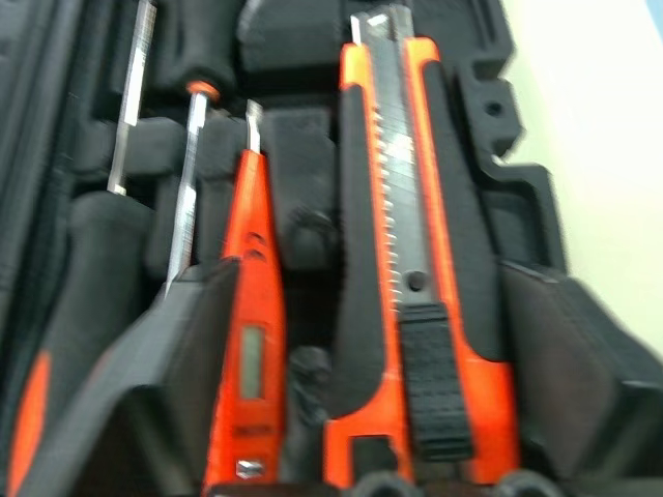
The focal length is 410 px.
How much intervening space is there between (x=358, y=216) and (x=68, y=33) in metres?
0.12

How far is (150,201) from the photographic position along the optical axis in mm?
122

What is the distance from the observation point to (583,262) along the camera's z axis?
0.12 m

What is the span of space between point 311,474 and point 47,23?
16.6 cm

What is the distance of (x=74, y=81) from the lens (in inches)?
5.18

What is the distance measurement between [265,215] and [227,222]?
0.01m

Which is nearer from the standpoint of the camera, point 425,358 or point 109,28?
point 425,358

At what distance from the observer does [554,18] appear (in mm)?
161

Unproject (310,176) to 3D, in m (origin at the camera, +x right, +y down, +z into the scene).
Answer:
(-0.006, -0.021, 0.115)

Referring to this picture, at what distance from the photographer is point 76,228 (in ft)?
0.37

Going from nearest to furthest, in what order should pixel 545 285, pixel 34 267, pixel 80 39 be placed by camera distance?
pixel 545 285 < pixel 34 267 < pixel 80 39

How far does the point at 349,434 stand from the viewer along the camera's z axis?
81 mm

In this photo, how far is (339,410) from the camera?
0.274ft

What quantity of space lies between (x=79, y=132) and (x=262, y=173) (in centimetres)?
6.3

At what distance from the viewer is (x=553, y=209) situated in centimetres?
10.0

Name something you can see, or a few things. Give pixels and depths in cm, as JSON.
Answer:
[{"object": "small all-orange screwdriver", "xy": [253, 341], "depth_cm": 9.8}, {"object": "utility knife", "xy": [409, 259], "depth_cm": 9.7}]

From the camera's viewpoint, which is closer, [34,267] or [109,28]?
[34,267]

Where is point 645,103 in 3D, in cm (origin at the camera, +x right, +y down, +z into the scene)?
(11.2, -5.3, 14.3)
